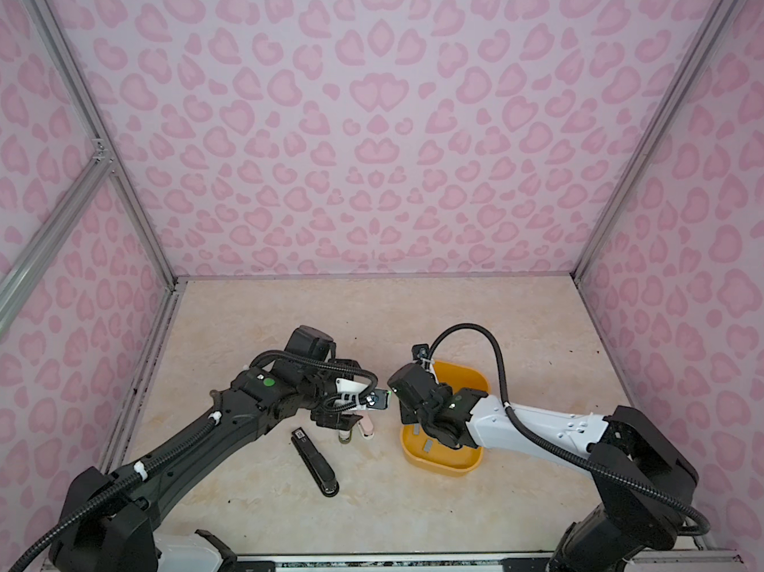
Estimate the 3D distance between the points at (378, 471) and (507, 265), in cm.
71.7
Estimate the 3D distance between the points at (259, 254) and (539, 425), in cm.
89.1
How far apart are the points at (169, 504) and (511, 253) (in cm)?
106.8
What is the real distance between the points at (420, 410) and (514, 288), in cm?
66.1
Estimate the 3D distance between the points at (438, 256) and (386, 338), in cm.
30.7
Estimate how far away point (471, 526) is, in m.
0.815
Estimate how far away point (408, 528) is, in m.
0.812
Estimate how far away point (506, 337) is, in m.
1.101
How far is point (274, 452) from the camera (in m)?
0.905
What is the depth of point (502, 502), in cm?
84.4
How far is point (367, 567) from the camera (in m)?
0.780
